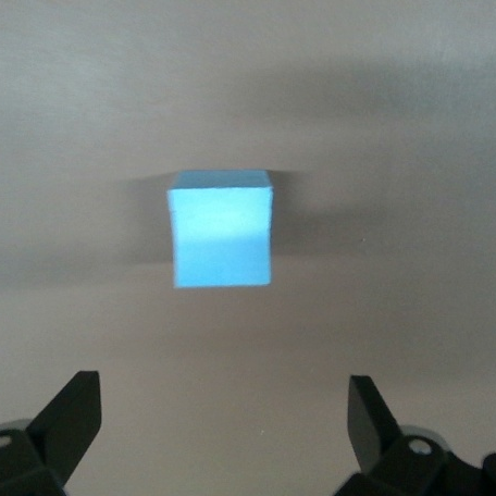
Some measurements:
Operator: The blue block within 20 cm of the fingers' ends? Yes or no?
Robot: yes
